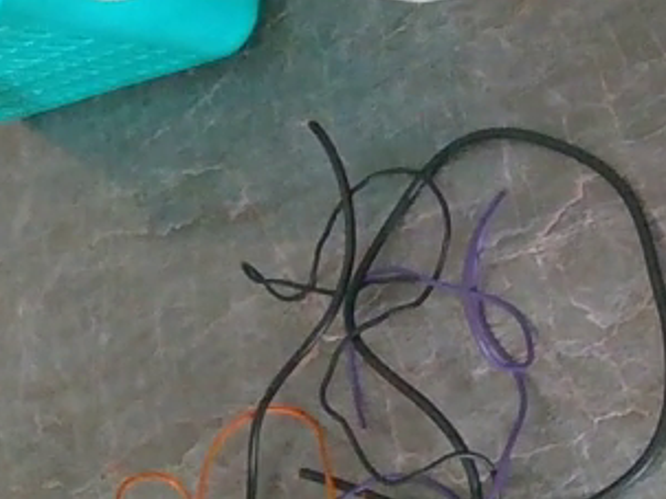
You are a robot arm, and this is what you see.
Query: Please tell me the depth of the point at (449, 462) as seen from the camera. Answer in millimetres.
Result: 247mm
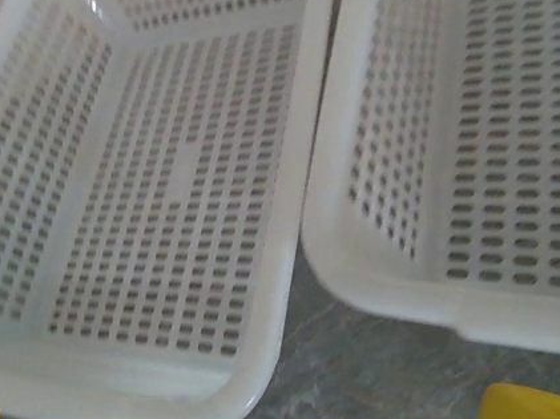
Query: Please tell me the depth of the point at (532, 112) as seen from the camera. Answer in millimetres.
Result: 306mm
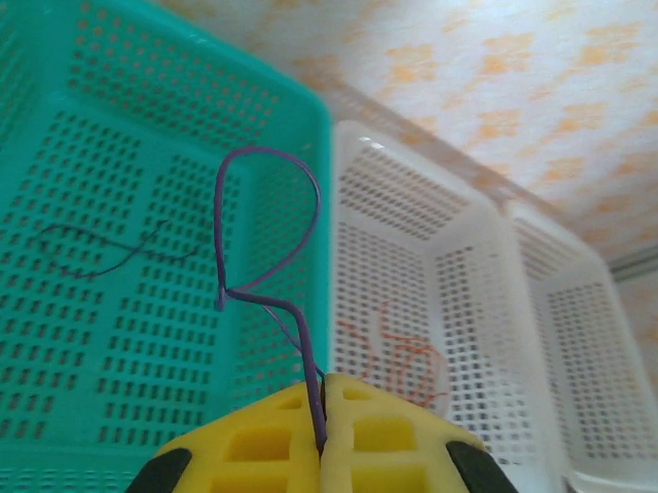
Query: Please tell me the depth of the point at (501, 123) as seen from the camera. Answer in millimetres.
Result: 479mm
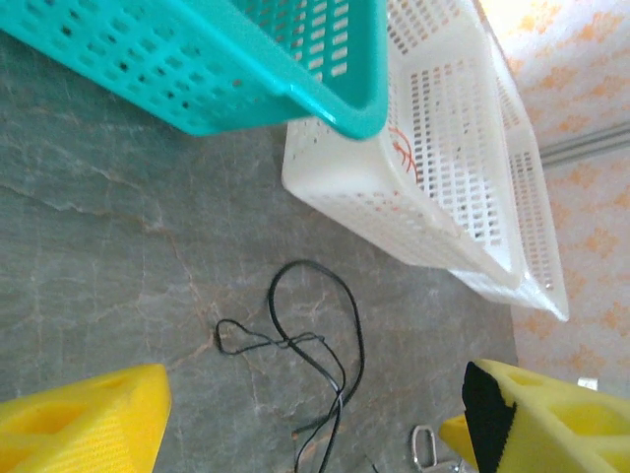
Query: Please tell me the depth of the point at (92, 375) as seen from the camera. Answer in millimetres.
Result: 163mm
